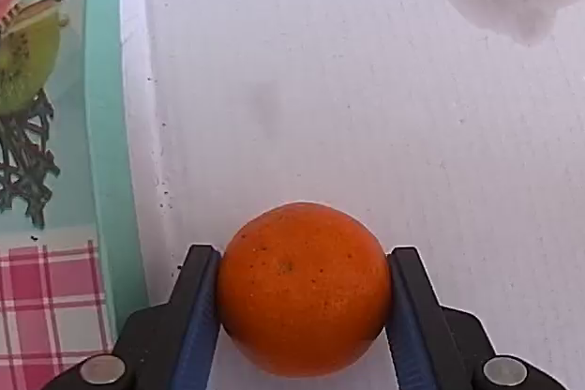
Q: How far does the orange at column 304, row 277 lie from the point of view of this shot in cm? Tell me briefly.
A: About 10.1 cm from the camera.
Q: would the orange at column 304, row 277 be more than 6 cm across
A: No.
